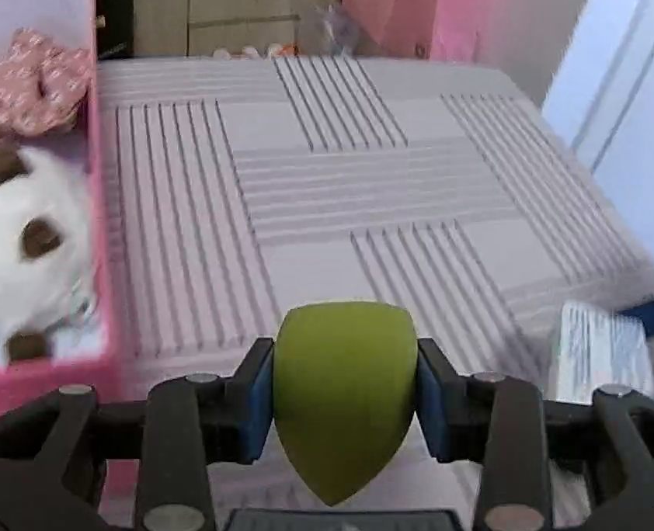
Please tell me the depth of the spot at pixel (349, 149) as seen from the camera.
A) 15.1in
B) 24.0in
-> A) 15.1in
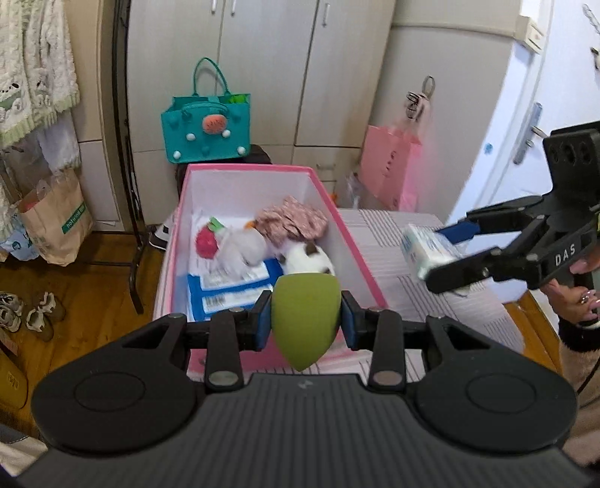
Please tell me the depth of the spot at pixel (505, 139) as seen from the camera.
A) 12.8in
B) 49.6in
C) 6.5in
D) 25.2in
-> D) 25.2in
